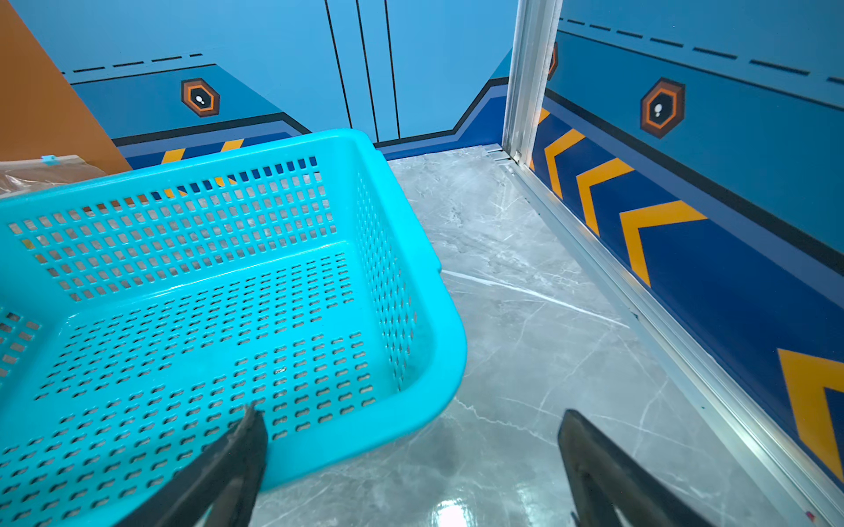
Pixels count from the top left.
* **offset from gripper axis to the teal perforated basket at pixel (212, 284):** 7.7 inches left, then 2.4 inches down
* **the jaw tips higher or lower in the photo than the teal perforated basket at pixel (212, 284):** lower
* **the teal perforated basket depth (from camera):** 11.2 inches
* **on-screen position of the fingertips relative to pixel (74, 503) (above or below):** above
